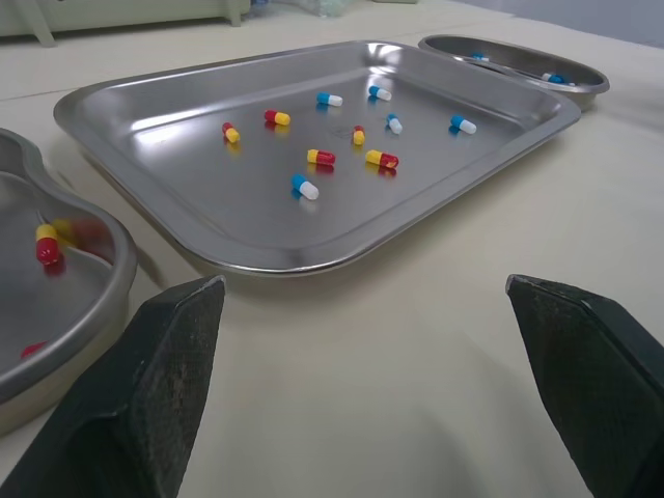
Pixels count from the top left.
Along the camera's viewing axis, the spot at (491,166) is 20.7 centimetres out.
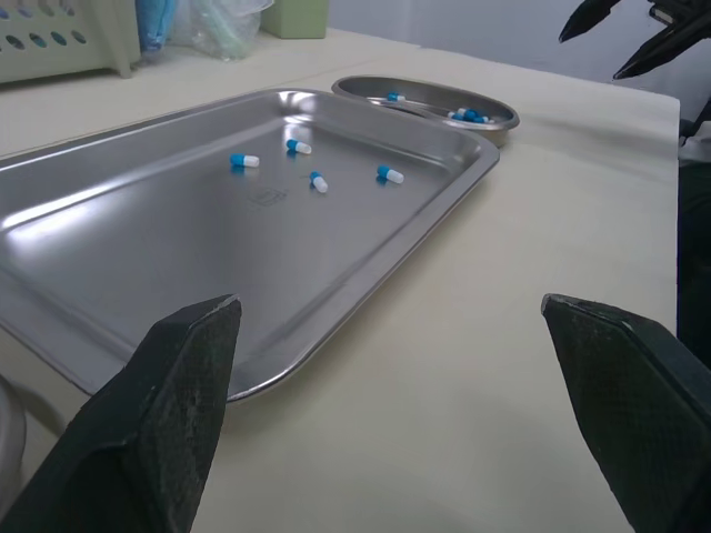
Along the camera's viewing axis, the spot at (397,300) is 20.3 centimetres out.
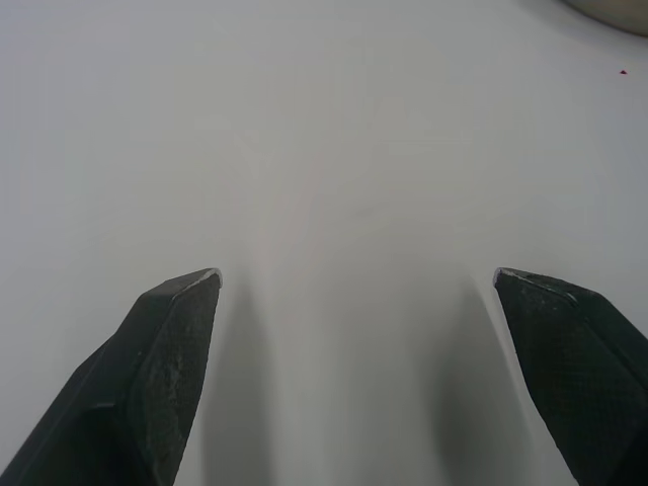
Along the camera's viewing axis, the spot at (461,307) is 11.0 centimetres out.
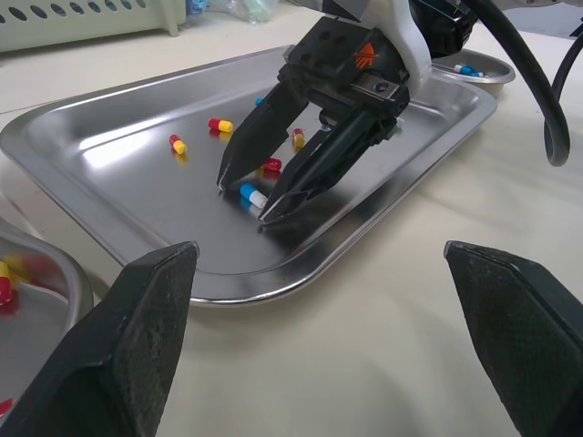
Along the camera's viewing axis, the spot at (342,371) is 12.5 centimetres out.
